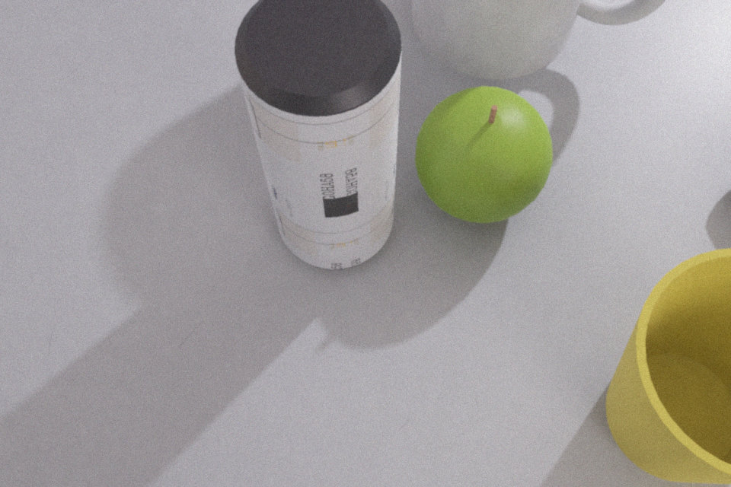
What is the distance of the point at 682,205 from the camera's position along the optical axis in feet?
1.232

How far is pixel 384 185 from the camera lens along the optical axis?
30.9cm

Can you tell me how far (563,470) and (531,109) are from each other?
0.492 feet

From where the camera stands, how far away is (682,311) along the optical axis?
30.8 cm

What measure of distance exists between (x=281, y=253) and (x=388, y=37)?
0.143 metres

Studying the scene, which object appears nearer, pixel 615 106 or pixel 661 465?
pixel 661 465

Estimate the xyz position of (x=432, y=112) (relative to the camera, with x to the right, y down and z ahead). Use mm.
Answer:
(29, -57, 349)

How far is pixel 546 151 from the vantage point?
338mm

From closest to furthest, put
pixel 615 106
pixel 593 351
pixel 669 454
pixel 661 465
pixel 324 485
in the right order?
1. pixel 669 454
2. pixel 661 465
3. pixel 324 485
4. pixel 593 351
5. pixel 615 106

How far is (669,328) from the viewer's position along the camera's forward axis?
320 millimetres

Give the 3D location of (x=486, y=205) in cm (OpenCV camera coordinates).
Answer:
(5.1, -1.6, 33.7)

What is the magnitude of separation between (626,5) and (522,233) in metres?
0.118

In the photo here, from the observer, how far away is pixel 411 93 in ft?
1.319

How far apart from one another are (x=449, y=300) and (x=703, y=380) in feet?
0.364

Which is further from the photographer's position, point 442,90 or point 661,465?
point 442,90

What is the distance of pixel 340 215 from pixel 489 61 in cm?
13.3

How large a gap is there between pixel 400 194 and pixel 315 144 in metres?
0.124

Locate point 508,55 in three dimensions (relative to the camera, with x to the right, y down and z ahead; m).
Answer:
(0.069, -0.090, 0.387)

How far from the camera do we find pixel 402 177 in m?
0.383

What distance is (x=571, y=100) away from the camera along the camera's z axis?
399 mm

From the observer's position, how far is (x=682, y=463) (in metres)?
0.270

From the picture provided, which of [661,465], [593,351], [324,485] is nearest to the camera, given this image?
[661,465]

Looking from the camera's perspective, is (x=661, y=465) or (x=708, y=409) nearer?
(x=661, y=465)
